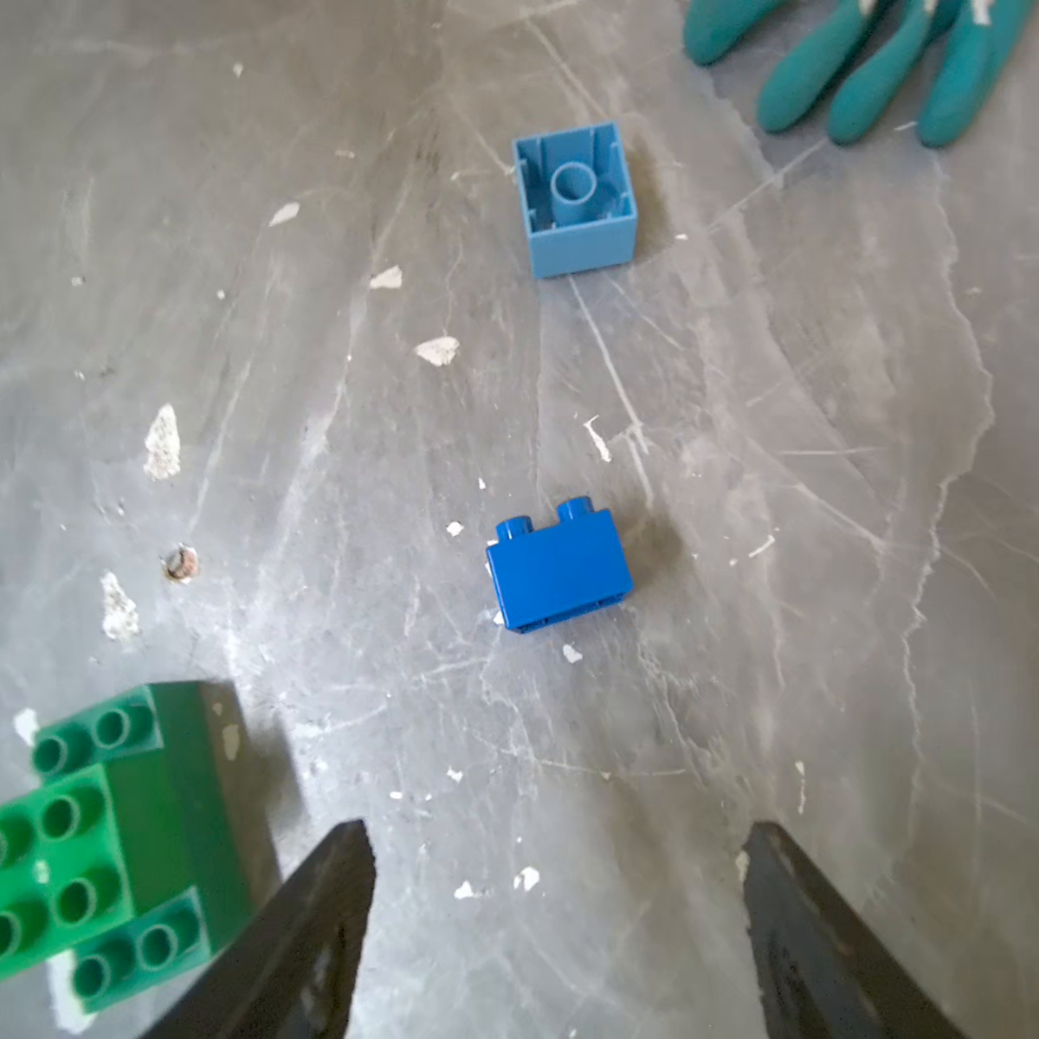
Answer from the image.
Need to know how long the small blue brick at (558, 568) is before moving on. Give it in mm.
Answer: 32
